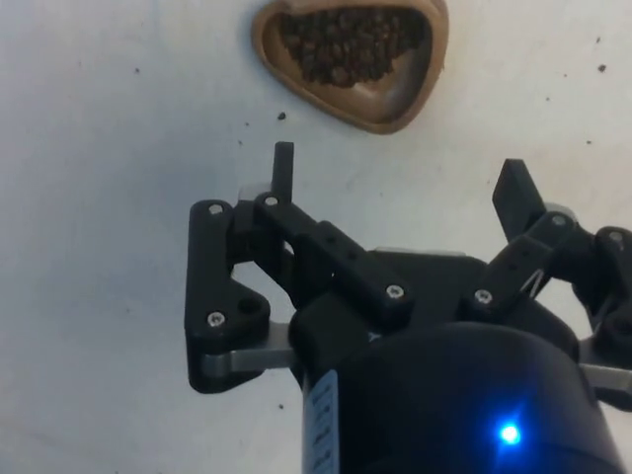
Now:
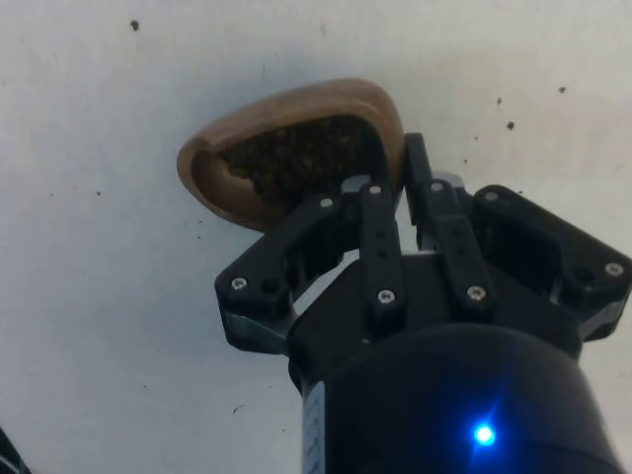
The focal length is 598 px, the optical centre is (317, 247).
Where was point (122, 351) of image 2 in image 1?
[111, 264]
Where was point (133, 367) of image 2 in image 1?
[118, 285]
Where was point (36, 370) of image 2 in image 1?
out of view
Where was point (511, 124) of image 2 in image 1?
[602, 67]
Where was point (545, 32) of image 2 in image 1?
out of view
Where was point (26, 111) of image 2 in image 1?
out of view
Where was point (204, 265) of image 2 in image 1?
[235, 175]
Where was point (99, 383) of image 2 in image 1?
[71, 300]
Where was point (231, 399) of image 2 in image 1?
hidden
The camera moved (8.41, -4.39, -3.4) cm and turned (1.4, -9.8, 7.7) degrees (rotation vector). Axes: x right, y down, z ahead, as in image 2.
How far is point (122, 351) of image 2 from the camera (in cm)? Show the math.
Match in image 1: (111, 264)
Lens distortion: small
Corrected for the turn = (111, 264) rotated by (-1.4, 9.8, -7.7) degrees = (224, 297)
Parallax in x = 224 − 122 = 102 px
Pixels from centre = 224 − 317 = -93 px
Depth = (focal length × move right − pixels from centre × move ahead) / parallax = (598 × 8.41 − (-93) × (-3.4)) / 102 = (5029.18 − 316.2) / 102 = 4712.98 / 102 = 46.2 cm
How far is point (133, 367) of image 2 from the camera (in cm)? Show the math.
Match in image 1: (118, 285)
Lens distortion: small
Corrected for the turn = (118, 285) rotated by (-1.4, 9.8, -7.7) degrees = (233, 317)
Parallax in x = 233 − 133 = 100 px
Pixels from centre = 233 − 317 = -84 px
Depth = (focal length × move right − pixels from centre × move ahead) / parallax = (598 × 8.41 − (-84) × (-3.4)) / 100 = (5029.18 − 285.6) / 100 = 4743.58 / 100 = 47.4 cm
